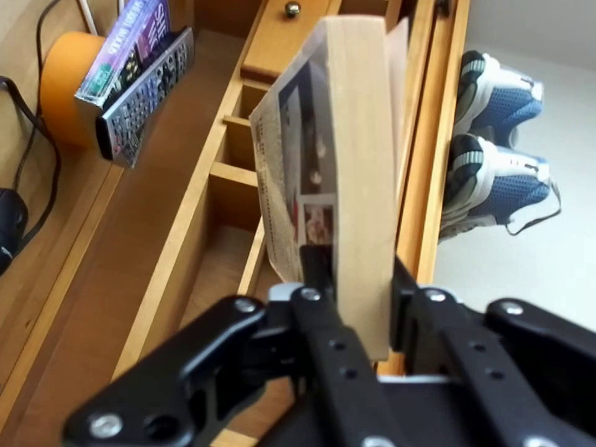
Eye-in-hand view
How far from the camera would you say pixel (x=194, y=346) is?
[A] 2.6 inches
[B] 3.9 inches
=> [B]
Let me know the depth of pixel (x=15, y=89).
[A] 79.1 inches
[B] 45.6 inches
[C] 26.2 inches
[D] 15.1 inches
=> [D]
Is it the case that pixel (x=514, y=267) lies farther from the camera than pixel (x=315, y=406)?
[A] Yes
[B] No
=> [A]
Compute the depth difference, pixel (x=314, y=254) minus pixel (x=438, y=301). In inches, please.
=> 1.2 inches
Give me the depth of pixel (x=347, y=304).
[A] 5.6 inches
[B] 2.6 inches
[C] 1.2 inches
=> [A]
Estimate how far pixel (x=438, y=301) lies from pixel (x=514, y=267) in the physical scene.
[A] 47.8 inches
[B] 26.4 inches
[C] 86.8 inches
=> [B]
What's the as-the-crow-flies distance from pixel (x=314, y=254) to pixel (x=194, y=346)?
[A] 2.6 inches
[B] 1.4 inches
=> [A]
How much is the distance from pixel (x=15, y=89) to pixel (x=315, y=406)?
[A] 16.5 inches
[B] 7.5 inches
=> [A]
